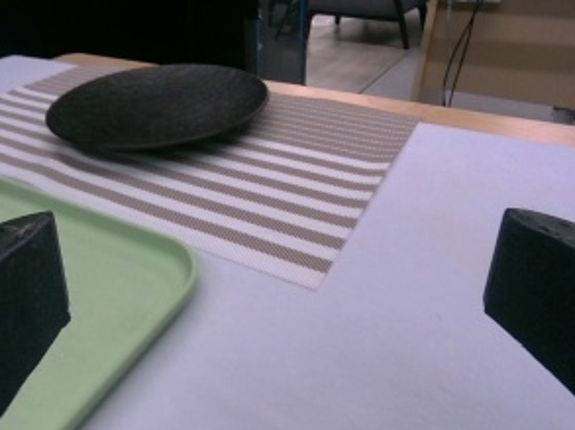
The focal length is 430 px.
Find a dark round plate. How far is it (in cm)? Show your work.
Position in the image: (159, 107)
Endpoints: (48, 125), (265, 88)
Apparent size = √((265 - 48)² + (125 - 88)²) = 220 px
True size ≈ 20.2 cm
Depth = focal length × true size / apparent size = 430 × 20.2 / 220 = 39.5 cm
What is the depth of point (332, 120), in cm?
39.9
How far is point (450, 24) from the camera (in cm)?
128.1
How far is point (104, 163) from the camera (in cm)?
35.3
